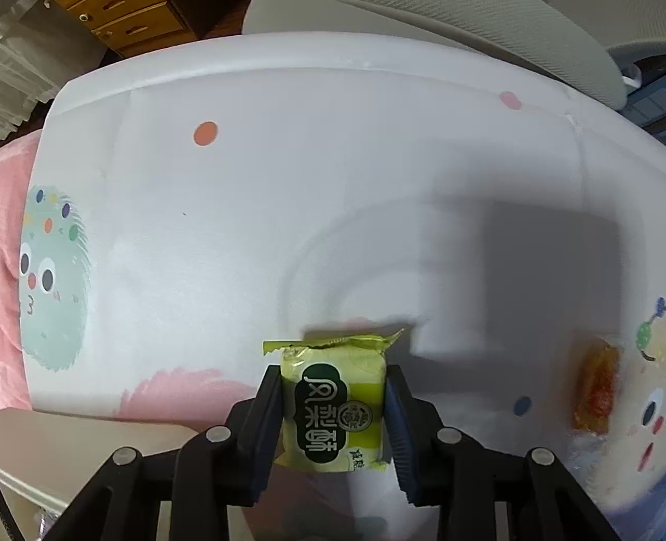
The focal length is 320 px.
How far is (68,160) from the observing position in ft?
0.459

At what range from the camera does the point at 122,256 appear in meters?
0.136

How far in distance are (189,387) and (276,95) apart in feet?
0.470

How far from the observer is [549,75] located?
12.6 cm

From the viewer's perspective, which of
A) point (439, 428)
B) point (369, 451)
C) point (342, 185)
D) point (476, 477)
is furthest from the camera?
point (342, 185)

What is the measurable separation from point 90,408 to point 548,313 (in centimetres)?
25.7

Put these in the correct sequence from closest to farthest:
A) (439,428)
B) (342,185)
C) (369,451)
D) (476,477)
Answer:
(476,477)
(439,428)
(369,451)
(342,185)

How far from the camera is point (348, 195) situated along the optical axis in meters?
0.131

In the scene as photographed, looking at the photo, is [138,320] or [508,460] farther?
[138,320]

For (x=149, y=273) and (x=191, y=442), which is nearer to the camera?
(x=191, y=442)

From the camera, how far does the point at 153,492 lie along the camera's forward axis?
58mm

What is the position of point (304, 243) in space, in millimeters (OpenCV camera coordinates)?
(-12, -11, 131)

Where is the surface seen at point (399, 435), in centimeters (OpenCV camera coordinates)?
(2.0, 4.9, 8.6)

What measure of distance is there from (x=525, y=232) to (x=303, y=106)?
0.115 metres

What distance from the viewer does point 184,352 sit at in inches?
5.28

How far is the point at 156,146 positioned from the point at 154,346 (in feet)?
0.328

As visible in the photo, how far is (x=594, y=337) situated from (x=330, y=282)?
0.141 meters

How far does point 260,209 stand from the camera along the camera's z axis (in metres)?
0.132

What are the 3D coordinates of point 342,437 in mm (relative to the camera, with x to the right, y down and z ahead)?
(4, 64, 110)

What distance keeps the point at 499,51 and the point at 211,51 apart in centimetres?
15.4

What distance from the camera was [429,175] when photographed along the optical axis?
129mm

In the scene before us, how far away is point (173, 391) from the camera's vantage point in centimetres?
13.4

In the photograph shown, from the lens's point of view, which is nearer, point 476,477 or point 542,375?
point 476,477
